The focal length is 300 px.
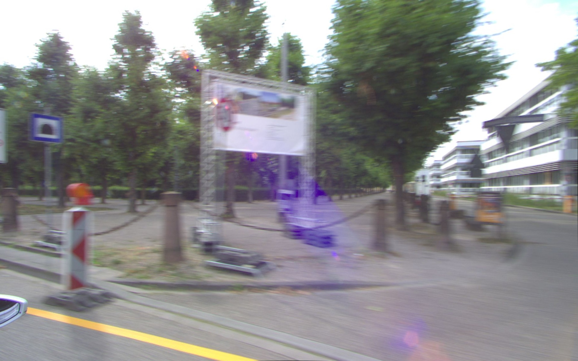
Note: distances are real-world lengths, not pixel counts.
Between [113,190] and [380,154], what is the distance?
50.8m

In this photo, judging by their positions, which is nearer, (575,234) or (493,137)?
(575,234)

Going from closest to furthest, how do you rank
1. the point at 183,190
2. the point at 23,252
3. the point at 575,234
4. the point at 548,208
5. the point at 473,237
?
the point at 23,252 → the point at 473,237 → the point at 575,234 → the point at 548,208 → the point at 183,190

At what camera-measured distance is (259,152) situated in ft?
23.2

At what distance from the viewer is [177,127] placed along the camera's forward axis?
17.4 m

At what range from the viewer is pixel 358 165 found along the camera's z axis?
3603cm

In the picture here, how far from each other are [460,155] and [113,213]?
71048 mm

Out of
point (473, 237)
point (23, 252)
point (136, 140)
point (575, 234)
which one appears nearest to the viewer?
point (23, 252)

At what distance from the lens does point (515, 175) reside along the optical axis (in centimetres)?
3315

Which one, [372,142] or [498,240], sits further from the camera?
[372,142]

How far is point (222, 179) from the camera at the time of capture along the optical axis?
128ft

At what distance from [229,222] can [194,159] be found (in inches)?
479

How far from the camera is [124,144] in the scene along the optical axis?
15.4 metres

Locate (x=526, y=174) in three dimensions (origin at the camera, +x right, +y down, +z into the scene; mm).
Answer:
(24138, -1150, 30055)

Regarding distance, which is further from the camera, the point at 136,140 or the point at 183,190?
the point at 183,190

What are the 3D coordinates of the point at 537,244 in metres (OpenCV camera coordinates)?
(7.17, 1.63, 8.53)

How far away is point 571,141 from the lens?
946 inches

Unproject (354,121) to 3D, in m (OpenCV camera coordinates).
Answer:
(1.98, -1.90, 9.03)

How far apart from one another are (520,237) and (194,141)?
1830cm

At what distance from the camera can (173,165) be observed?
1386 inches

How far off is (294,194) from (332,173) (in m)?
18.6

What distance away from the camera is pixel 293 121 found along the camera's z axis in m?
7.48

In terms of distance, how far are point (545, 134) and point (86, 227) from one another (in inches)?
1577
